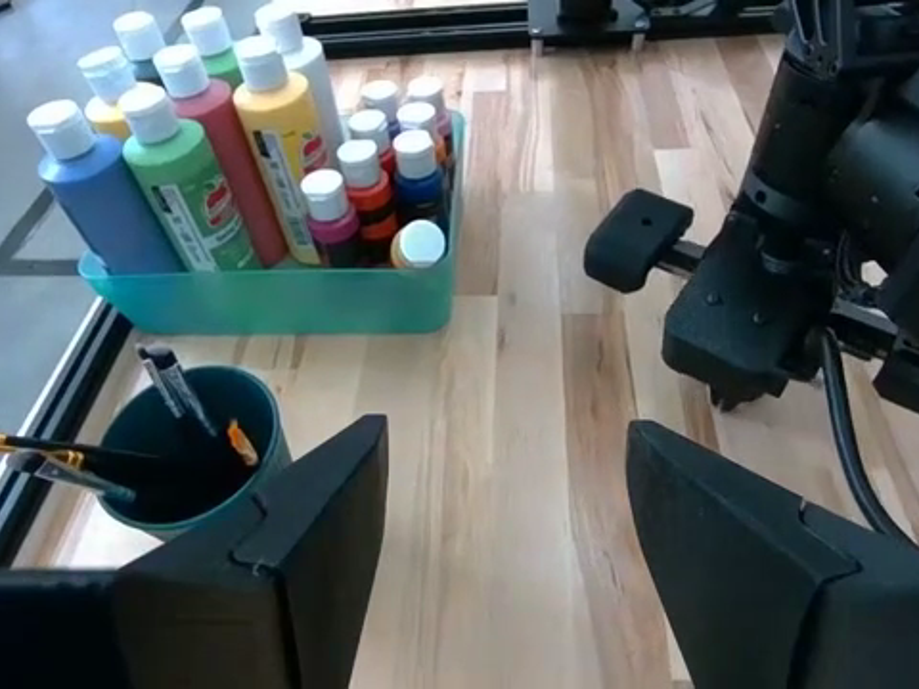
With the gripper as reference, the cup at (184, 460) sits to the left.
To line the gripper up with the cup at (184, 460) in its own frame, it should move 14 cm to the left and 10 cm down.
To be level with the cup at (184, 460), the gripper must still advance 17 cm.
